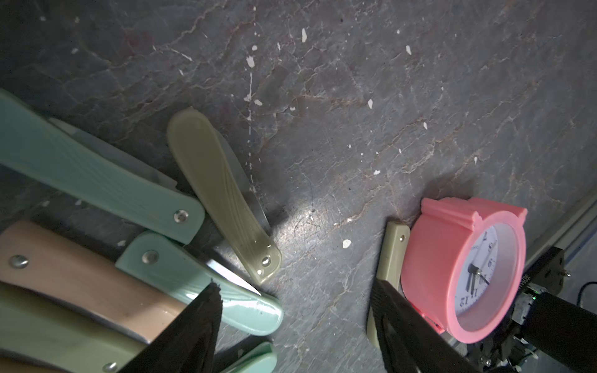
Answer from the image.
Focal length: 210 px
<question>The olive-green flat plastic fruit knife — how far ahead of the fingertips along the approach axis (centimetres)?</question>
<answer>Approximately 3.3 cm</answer>
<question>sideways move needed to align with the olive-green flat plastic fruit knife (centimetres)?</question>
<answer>4.0 cm left</answer>
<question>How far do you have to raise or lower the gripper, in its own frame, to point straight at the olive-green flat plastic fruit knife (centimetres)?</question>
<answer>3.2 cm up</answer>
